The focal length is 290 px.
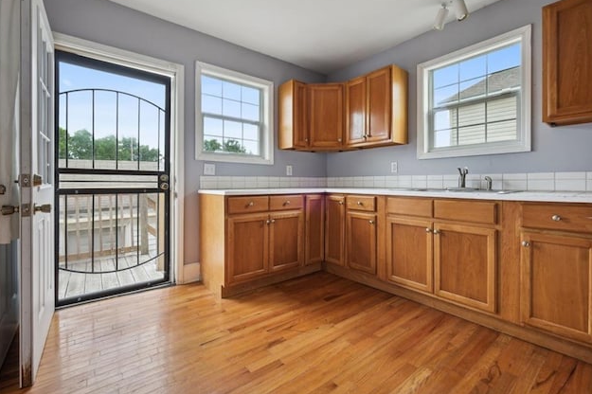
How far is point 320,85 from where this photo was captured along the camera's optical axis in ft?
11.1

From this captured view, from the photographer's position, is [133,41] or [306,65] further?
[306,65]

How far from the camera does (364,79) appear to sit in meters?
3.12

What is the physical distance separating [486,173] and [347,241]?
52.6 inches

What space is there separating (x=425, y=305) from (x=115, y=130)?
2.95m

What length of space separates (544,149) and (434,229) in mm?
1026

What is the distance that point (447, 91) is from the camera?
2.82 m

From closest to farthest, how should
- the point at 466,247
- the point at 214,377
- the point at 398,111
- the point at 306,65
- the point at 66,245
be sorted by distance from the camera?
the point at 214,377
the point at 466,247
the point at 66,245
the point at 398,111
the point at 306,65

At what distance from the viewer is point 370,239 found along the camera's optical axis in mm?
2636

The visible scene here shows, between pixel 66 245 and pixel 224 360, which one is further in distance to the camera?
pixel 66 245

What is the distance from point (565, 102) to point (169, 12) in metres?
3.07

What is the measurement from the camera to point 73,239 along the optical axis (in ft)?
8.13

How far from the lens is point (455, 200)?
2066 mm

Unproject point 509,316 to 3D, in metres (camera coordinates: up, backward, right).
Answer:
(-0.74, -1.82, 1.32)

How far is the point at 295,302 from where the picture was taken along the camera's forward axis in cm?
237

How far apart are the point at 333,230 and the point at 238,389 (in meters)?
1.86

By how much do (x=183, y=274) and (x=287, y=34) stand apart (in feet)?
8.34

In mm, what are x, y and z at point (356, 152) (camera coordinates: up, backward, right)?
(547, -3567, 739)

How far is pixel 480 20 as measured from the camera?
2.50 metres

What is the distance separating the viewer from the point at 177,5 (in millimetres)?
2438

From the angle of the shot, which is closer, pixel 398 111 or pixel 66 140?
pixel 66 140

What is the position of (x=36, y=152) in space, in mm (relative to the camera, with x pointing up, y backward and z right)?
(234, -1569, -1377)

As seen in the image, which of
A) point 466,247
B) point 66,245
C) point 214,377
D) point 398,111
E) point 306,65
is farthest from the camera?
point 306,65
